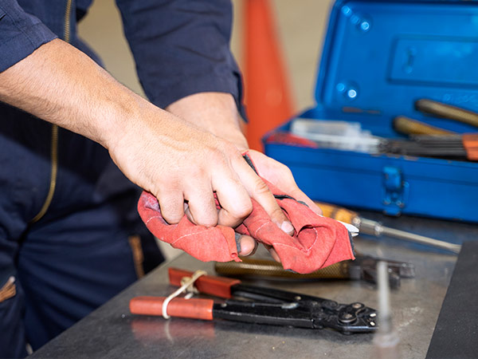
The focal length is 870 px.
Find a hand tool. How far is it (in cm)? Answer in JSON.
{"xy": [259, 306], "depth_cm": 82.5}
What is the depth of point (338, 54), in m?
1.256
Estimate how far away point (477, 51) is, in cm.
118.0
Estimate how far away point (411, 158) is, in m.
1.018
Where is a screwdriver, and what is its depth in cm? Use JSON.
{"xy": [379, 227], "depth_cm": 97.9}
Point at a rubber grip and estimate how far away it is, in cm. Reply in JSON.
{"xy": [278, 270], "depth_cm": 89.6}
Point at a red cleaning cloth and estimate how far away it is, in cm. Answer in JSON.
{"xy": [259, 226], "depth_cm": 76.3}
